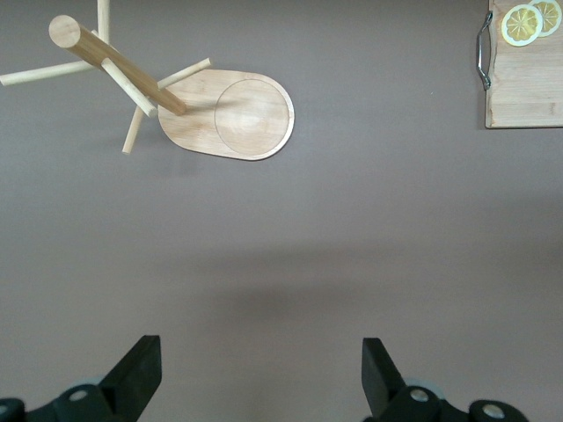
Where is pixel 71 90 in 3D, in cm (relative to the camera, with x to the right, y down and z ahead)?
(-34.6, -20.2, 55.0)

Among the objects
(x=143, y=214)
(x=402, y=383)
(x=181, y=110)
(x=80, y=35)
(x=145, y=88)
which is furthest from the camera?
(x=143, y=214)

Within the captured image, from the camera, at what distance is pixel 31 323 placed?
0.590 m

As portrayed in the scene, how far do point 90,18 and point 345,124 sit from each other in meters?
0.442

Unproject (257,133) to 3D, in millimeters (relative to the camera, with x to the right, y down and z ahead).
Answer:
(-43, -131, 548)

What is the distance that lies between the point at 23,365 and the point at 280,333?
0.458 metres

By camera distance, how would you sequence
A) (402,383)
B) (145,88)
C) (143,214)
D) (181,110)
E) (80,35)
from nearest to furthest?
(402,383) → (80,35) → (145,88) → (181,110) → (143,214)

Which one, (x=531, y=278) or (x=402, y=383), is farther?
(x=531, y=278)

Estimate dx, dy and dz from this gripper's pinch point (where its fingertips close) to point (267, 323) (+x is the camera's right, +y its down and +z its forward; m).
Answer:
(-0.018, 0.126, 0.424)

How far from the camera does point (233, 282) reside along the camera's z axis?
0.581 m

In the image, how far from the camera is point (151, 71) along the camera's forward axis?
0.547 m

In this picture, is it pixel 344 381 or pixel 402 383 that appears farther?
pixel 344 381

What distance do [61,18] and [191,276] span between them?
408 millimetres

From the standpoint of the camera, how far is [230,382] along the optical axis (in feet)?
1.967

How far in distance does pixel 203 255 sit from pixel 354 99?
0.357m

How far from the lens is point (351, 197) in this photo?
56.6 centimetres

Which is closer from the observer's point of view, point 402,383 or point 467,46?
point 402,383

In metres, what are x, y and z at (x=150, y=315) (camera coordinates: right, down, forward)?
(-0.231, 0.174, 0.588)

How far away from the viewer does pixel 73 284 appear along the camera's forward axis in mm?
583

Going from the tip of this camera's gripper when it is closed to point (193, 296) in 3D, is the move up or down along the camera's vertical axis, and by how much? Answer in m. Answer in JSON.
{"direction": "down", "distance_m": 0.078}

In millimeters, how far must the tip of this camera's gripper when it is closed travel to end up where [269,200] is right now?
412

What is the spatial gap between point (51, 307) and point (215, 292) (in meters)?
0.289

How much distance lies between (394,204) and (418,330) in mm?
224

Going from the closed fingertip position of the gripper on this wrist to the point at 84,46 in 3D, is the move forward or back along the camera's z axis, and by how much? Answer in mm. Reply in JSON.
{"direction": "forward", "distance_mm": 114}

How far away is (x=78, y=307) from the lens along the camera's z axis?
587 millimetres

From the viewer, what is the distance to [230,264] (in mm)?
578

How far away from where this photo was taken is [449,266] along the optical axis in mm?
577
